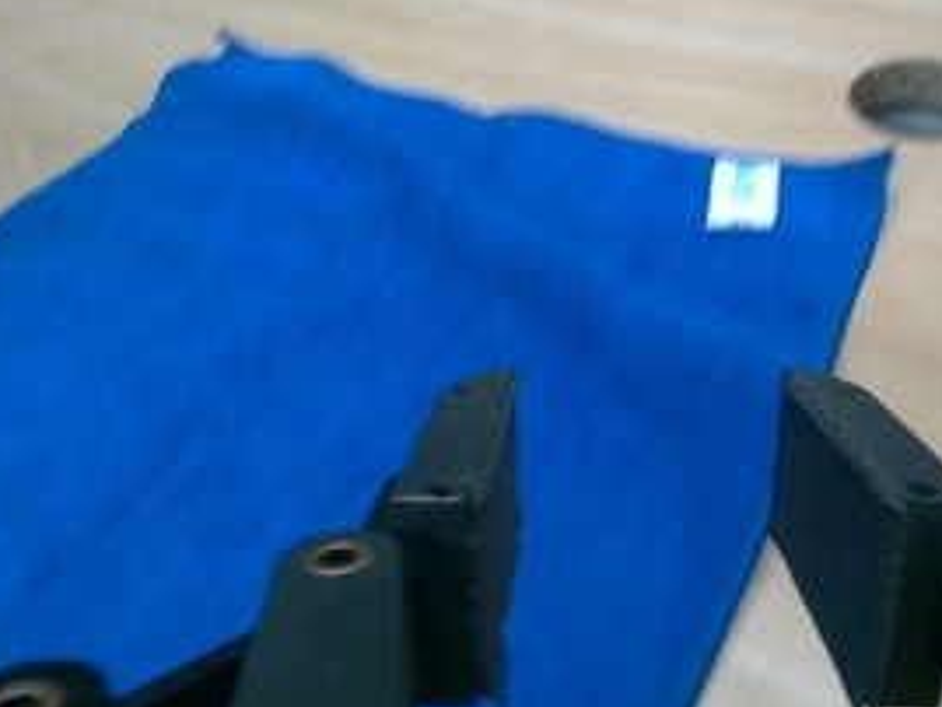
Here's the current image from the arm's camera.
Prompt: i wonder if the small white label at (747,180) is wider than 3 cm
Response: No

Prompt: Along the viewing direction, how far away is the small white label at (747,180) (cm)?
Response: About 25.0 cm

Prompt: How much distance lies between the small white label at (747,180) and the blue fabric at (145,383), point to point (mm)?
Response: About 197 mm

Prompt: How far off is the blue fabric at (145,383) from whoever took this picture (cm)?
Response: About 22.4 cm

